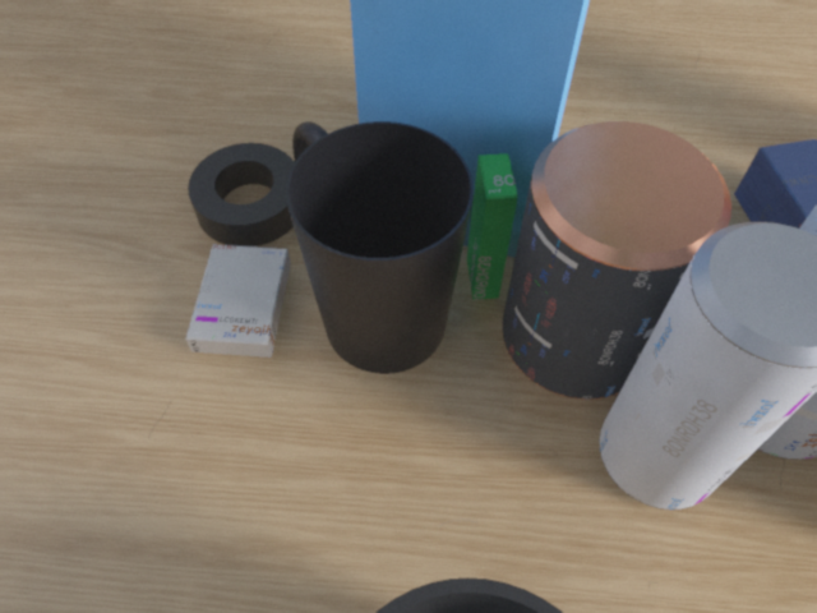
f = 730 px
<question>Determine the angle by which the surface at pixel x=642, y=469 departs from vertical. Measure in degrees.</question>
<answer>0</answer>
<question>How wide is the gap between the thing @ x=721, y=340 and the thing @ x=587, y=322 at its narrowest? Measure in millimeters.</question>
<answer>5</answer>
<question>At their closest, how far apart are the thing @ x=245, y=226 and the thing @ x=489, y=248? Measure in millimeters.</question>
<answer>96</answer>
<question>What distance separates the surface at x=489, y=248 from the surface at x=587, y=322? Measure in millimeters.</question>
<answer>70</answer>
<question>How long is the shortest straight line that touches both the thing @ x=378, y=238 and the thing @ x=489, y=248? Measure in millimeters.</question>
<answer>11</answer>
